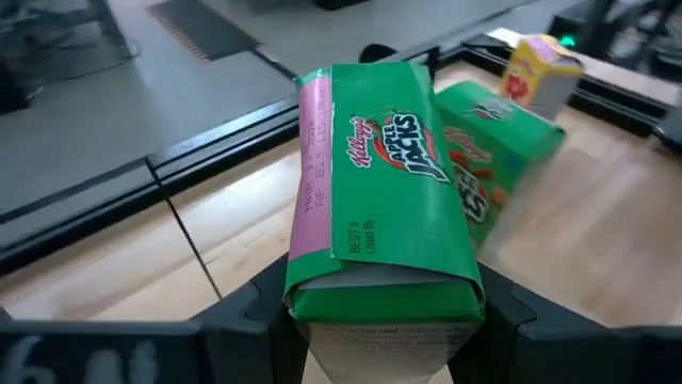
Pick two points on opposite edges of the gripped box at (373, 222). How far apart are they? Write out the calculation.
True span ≈ 3.7 cm
Edge pixels: (293, 222), (466, 222)
Span in the image = 466 - 293 = 173 px
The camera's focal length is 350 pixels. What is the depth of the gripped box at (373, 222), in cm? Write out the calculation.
Distance from the camera = focal length × true span / span in the image = 350 × 3.7 / 173 = 7.5 cm
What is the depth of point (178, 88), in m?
2.361
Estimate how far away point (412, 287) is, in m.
0.065
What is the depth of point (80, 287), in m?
0.312
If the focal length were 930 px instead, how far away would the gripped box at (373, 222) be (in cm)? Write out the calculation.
Distance from the camera = focal length × true span / span in the image = 930 × 3.7 / 173 = 19.9 cm
